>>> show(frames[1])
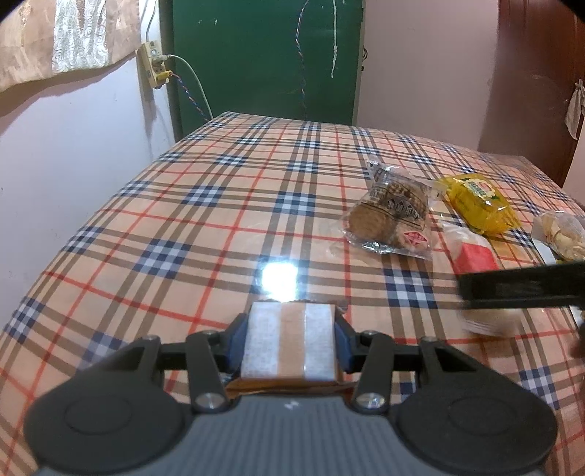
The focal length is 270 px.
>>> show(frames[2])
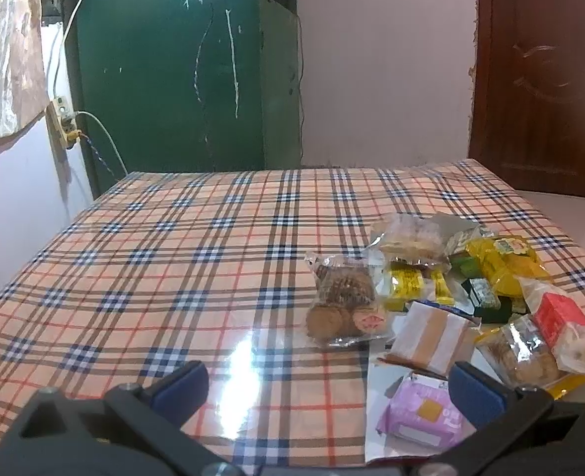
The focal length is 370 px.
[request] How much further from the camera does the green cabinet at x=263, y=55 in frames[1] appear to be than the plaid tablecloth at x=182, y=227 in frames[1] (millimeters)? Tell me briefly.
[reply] Close to 383 millimeters.
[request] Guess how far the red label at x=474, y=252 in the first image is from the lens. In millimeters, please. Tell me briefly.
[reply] Around 192 millimeters.
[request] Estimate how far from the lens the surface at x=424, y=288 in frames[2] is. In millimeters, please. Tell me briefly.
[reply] About 347 millimeters.
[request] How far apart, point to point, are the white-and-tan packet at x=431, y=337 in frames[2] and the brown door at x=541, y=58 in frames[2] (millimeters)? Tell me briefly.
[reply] Straight line: 1893 millimeters.
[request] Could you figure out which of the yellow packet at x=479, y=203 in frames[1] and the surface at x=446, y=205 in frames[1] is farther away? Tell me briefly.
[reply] The surface at x=446, y=205 in frames[1], by depth.
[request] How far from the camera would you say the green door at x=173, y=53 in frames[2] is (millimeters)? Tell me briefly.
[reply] The depth is 882 millimeters.
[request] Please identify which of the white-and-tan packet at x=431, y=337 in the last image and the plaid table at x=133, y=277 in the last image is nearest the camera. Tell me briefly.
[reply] I'd say the white-and-tan packet.
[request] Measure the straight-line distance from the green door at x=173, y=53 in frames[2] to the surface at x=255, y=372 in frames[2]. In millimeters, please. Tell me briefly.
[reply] It's about 899 millimeters.
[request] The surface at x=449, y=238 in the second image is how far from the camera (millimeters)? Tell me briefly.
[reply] Maybe 431 millimeters.
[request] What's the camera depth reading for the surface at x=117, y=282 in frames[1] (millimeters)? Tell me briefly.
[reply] 176 millimeters from the camera.
